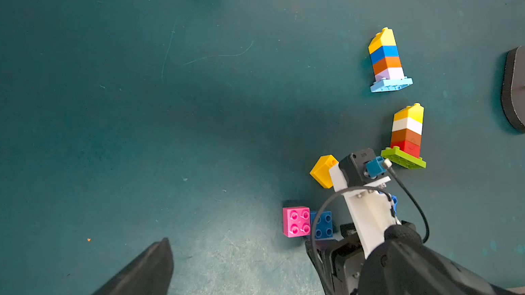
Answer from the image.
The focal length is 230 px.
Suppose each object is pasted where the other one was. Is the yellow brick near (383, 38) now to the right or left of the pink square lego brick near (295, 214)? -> Left.
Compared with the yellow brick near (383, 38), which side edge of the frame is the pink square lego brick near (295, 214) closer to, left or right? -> Left.
